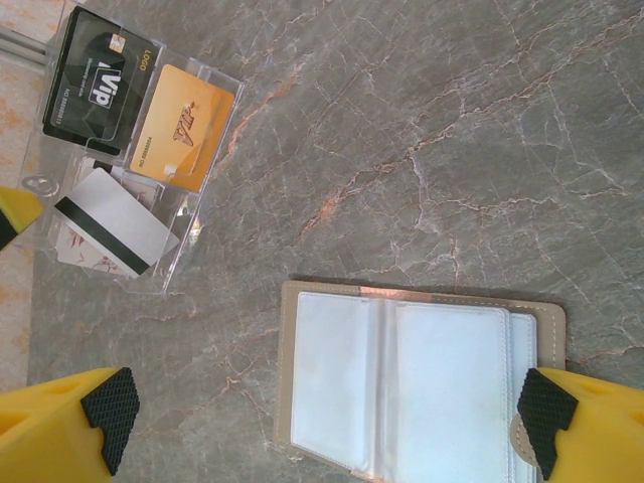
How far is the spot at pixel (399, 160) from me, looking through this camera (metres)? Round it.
0.22 meters.
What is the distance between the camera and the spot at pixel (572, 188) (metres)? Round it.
0.17 meters.
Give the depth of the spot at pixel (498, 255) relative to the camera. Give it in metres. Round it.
0.18 meters.
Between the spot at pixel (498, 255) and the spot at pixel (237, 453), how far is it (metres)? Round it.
0.23 meters.
